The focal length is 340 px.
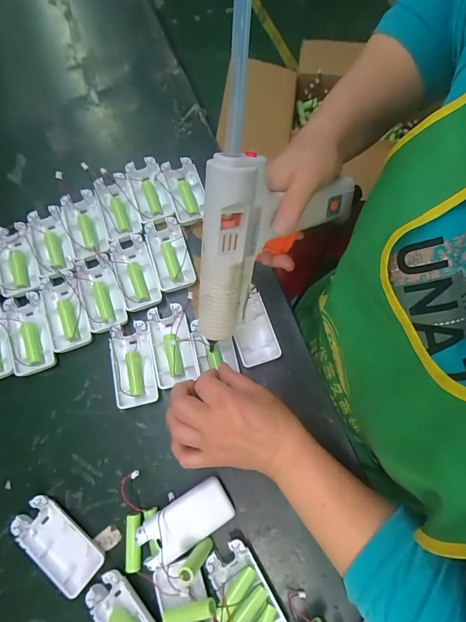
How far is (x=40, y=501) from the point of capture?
33.9cm

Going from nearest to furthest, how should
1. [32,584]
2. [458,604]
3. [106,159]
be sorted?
1. [458,604]
2. [32,584]
3. [106,159]

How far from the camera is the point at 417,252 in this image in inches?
9.30

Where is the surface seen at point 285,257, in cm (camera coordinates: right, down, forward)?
(5.5, -5.4, 34.3)

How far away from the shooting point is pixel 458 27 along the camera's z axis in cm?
27.8

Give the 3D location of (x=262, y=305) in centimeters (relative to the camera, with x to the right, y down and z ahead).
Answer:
(3.6, -0.6, 39.4)

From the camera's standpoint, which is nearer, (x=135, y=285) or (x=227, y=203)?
(x=227, y=203)

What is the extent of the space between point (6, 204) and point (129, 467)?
0.39 m

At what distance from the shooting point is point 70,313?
1.332ft

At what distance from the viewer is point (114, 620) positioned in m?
0.31

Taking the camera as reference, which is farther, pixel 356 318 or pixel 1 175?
pixel 1 175

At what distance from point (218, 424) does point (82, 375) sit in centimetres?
18.8

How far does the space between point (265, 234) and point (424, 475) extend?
223mm

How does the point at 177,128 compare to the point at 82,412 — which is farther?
the point at 177,128

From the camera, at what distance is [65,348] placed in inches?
15.51

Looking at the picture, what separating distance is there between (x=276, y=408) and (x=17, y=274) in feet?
1.19

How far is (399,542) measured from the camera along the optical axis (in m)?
0.26

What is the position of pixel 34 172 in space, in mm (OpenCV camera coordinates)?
(-279, -194, 496)

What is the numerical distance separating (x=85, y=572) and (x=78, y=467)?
9.7cm

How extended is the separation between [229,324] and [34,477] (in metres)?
0.27

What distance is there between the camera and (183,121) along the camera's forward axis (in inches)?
20.10

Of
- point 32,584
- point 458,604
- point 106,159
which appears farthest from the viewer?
point 106,159

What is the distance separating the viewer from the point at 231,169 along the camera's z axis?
0.852ft
